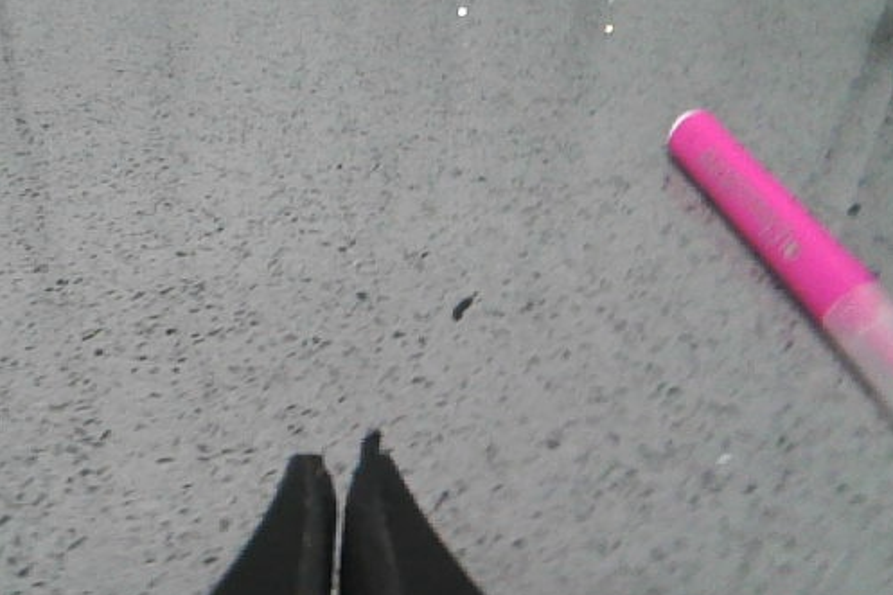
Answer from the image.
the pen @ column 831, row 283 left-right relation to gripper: Right.
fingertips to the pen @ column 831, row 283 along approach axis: 9.8 cm.
